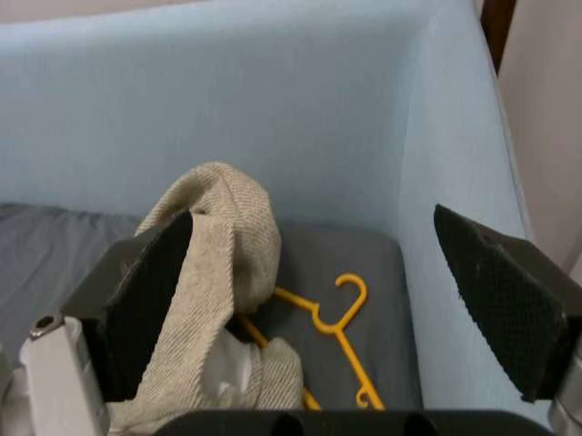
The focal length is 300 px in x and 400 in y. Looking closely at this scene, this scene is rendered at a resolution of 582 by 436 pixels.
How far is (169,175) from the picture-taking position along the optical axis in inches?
29.20

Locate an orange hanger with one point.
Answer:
[325,327]
